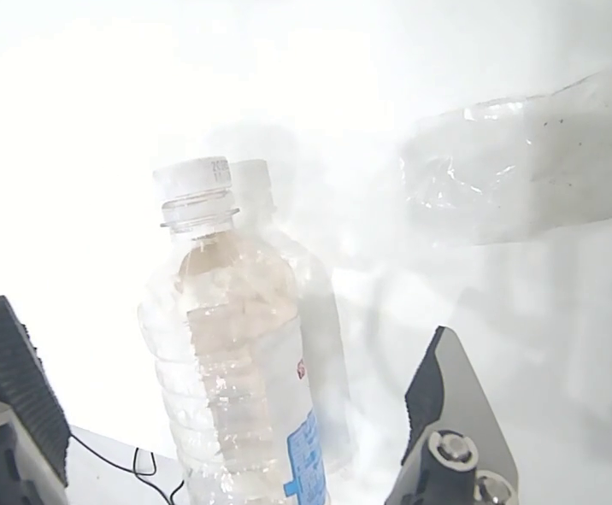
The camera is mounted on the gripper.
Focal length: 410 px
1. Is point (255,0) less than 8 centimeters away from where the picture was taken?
no
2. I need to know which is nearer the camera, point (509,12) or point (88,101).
point (509,12)
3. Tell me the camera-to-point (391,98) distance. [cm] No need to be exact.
approximately 17 centimeters
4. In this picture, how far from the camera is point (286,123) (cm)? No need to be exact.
approximately 18 centimeters
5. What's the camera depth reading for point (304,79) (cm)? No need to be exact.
approximately 18 centimeters
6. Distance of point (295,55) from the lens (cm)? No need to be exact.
approximately 17 centimeters
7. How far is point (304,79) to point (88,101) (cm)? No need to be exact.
approximately 11 centimeters
